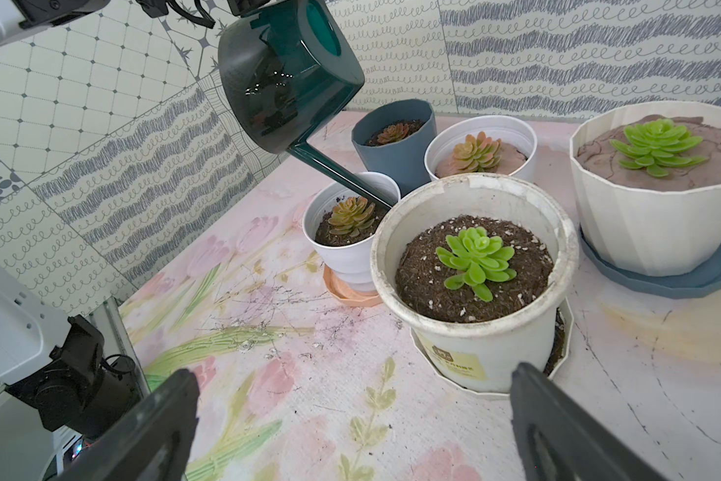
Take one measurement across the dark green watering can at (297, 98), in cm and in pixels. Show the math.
Actual size: about 16.1 cm
Opposite edges: (241, 126), (360, 68)
Size in pixels = sqrt((360 - 241)^2 + (126 - 68)^2) = 132 px
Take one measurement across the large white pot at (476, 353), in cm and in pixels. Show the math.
Actual size: about 15.1 cm
Opposite edges: (414, 331), (563, 210)
Size in pixels = sqrt((563 - 414)^2 + (331 - 210)^2) = 192 px
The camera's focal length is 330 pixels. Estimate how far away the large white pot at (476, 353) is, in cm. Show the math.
Distance = focal length * actual size / size in pixels = 330 * 15.1 / 192 = 26.0 cm
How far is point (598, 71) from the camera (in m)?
0.526
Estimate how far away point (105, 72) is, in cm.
62.1
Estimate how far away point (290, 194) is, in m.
0.734
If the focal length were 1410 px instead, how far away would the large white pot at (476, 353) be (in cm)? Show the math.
Distance = focal length * actual size / size in pixels = 1410 * 15.1 / 192 = 110.9 cm
